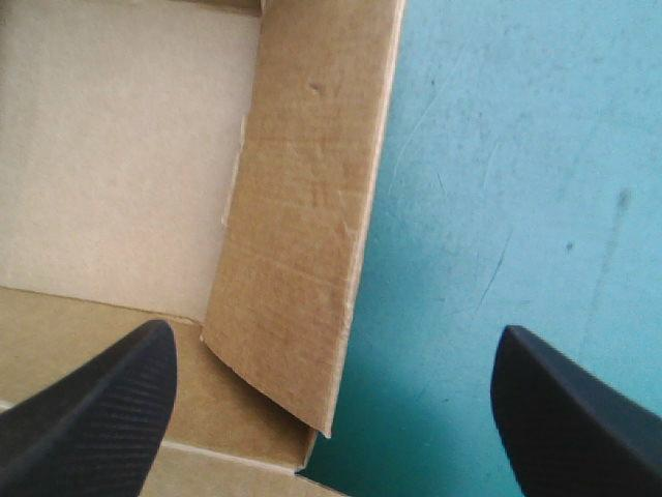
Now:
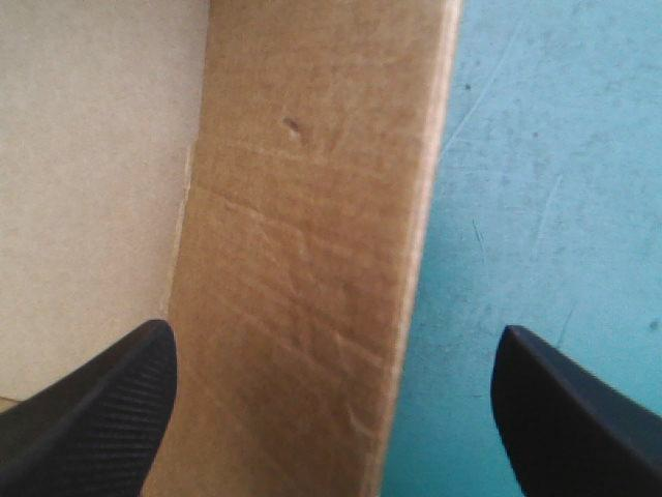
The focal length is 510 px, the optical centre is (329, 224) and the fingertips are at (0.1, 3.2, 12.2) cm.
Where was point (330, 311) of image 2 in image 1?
[335, 180]
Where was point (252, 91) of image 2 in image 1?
[289, 73]
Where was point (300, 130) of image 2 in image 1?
[319, 89]
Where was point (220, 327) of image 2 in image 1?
[266, 216]
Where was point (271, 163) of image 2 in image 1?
[301, 111]
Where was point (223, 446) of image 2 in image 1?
[269, 281]
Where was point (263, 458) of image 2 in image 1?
[294, 273]
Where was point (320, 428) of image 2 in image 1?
[328, 241]
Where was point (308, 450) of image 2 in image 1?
[321, 255]
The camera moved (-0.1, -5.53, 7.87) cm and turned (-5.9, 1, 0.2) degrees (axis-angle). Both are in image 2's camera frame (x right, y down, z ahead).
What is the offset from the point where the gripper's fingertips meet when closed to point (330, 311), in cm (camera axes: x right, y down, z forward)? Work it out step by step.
In image 1: (335, 180)
Lens distortion: small
Without the rotation = (335, 180) rotated by (5.9, -1, -0.2) degrees = (326, 126)
Shift in y = 126 − 311 = -185 px
Pixels from centre = 126 − 224 = -98 px
Depth = (focal length × move down − pixels from centre × move ahead) / shift = (510 × (-5.53) − (-98) × 7.87) / (-185) = (-2820.3 − (-771.26)) / (-185) = -2049.04 / (-185) = 11.1 cm
Right of the camera = (x − centre x) × depth / focal length = (330 − 329) × 11.1 / 510 = 0.0 cm
Down from the camera = (y − centre y) × depth / focal length = (311 − 224) × 11.1 / 510 = 1.9 cm
From the fingertips = (right, down, depth) − fingertips = (0.0, 1.9, 11.1) − (0.1, 3.2, 12.2) = (-0.1, -1.3, -1.1) cm
Would closing now pinch that exact spot? maybe
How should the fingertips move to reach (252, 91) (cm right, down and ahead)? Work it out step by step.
In image 1: (289, 73)
Lens distortion: small
Without the rotation = (289, 73) rotated by (5.9, -1, -0.2) degrees = (278, 14)
Shift in y = 14 − 91 = -77 px
Pixels from centre = 14 − 224 = -210 px
Depth = (focal length × move down − pixels from centre × move ahead) / shift = (510 × (-5.53) − (-210) × 7.87) / (-77) = (-2820.3 − (-1652.7)) / (-77) = -1167.6 / (-77) = 15.2 cm
Right of the camera = (x − centre x) × depth / focal length = (252 − 329) × 15.2 / 510 = -2.3 cm
Down from the camera = (y − centre y) × depth / focal length = (91 − 224) × 15.2 / 510 = -4.0 cm
From the fingertips = (right, down, depth) − fingertips = (-2.3, -4.0, 15.2) − (0.1, 3.2, 12.2) = (-2.4, -7.2, 3.0) cm
Would closing now pinch that exact spot? no
